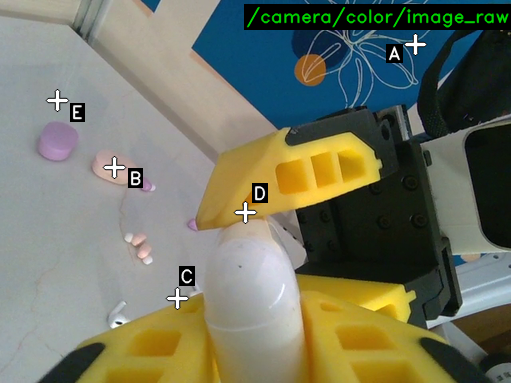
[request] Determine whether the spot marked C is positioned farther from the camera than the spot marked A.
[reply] no
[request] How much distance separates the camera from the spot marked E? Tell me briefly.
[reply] The spot marked E sits about 19.5 inches away.
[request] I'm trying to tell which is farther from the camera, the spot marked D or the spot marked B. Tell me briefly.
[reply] The spot marked B, by depth.
